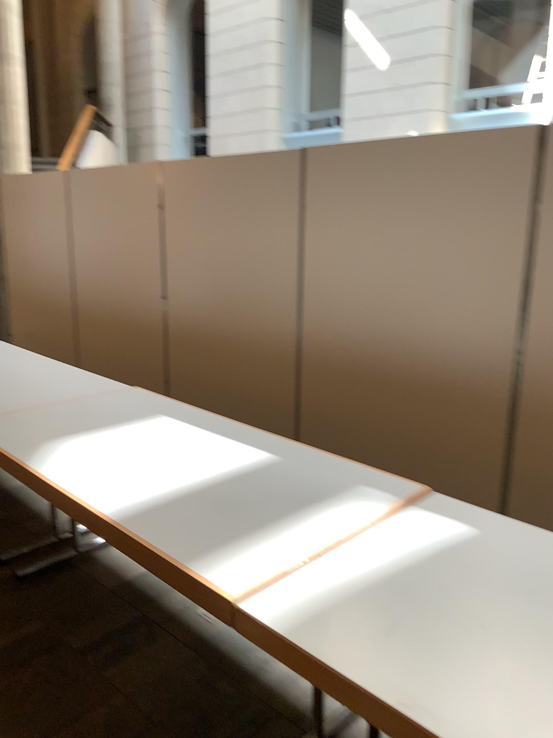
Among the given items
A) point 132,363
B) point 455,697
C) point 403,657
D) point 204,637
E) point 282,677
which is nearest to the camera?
point 455,697

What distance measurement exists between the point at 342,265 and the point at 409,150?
648mm

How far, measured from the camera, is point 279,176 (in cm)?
337

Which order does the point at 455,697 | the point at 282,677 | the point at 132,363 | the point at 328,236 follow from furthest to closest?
the point at 132,363 > the point at 328,236 > the point at 282,677 > the point at 455,697

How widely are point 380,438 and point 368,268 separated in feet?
2.85

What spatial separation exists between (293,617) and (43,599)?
166 centimetres

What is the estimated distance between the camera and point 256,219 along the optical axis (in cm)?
353

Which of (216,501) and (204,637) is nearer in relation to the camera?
(216,501)

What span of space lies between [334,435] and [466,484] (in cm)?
78

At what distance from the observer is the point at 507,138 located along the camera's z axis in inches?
97.6

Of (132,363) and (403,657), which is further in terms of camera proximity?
(132,363)

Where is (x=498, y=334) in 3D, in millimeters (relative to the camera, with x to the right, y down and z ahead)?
(959, -114, 2637)

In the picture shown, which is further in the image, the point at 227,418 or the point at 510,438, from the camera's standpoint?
the point at 227,418

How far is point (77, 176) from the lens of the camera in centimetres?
470

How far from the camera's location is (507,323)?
103 inches

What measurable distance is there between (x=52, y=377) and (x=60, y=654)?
146cm

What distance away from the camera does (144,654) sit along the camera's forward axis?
225cm

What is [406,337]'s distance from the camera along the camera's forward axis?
2.96 m

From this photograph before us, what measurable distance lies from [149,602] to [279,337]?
1.61 m

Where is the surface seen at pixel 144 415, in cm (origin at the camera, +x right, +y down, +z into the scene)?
(-57, 23, 264)

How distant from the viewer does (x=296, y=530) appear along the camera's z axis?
1.67 metres

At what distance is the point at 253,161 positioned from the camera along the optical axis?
350cm

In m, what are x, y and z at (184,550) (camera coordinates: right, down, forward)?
(-0.23, 0.48, 1.56)
